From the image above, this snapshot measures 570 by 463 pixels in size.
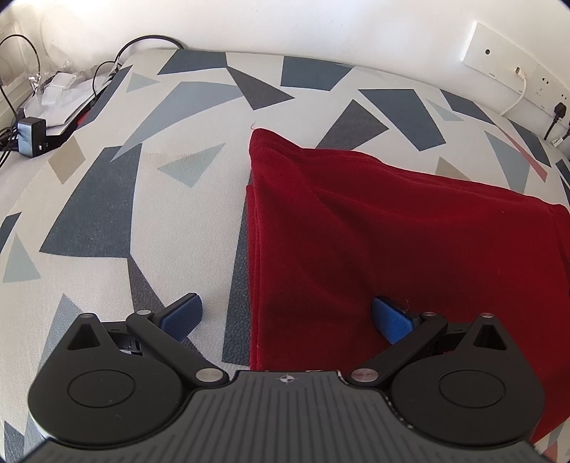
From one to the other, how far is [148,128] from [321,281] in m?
0.24

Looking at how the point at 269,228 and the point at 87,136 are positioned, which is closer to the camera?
the point at 269,228

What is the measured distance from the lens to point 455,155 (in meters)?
0.26

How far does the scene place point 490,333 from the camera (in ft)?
0.25

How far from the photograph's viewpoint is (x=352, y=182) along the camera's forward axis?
18.4 centimetres

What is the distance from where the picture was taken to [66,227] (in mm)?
177

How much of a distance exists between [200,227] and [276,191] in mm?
61

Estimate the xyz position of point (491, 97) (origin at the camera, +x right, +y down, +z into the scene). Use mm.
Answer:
(387, -267, 340)

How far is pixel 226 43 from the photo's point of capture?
13.25 inches

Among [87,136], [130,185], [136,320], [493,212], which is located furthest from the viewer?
[87,136]

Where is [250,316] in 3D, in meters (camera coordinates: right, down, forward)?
(-0.021, 0.046, 0.153)

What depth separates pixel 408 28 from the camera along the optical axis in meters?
0.28

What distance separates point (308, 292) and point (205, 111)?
0.22 metres

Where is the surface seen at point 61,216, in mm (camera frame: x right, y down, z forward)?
(-208, -21, 182)

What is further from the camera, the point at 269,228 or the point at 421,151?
the point at 421,151

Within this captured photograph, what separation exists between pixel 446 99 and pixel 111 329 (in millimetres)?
487

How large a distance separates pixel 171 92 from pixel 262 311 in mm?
295

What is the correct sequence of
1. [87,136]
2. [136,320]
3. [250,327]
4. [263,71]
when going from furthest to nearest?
[263,71]
[87,136]
[250,327]
[136,320]

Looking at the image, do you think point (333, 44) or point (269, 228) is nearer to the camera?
point (269, 228)

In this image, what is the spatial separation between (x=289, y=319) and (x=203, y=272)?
6.4cm

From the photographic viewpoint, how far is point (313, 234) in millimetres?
157

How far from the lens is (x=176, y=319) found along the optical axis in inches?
4.32

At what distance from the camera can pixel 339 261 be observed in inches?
6.05
